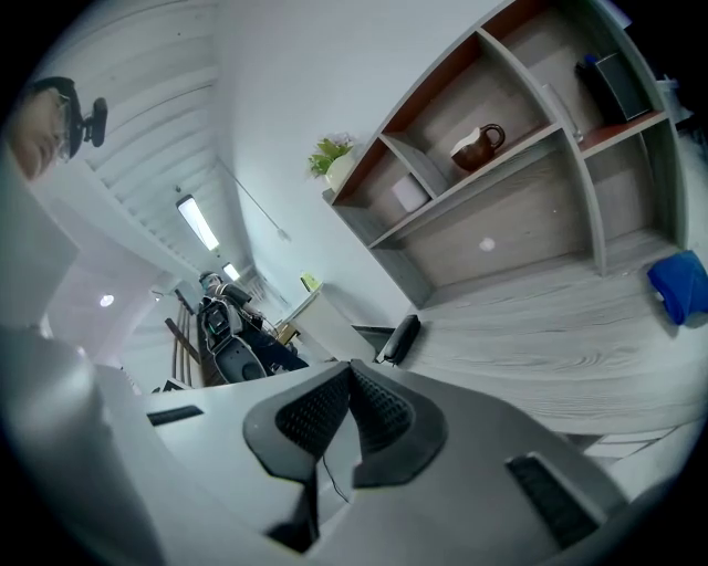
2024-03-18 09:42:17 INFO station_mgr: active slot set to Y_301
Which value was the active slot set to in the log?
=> The active slot was set to Y_301.
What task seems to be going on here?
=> Possibly handling items around a shelf with a gripper.
Judging from the image, how far is point (401, 223) from point (445, 243)? (in m) Just the number.
=> 0.213
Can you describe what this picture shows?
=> A tilted fisheye view from a gripper shows a wooden shelf unit holding a few items, a potted plant, a white wall, and people in the room behind.
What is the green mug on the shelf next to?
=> The mug on the shelf is brown, not green, and it sits by itself in its compartment near a divider.
Which of point (401, 223) and point (263, 186) is at the front, depth-wise?
=> point (401, 223)
Between the spot seen at (399, 338) and point (263, 186), how far is it? (in m) Just the number.
=> 1.458
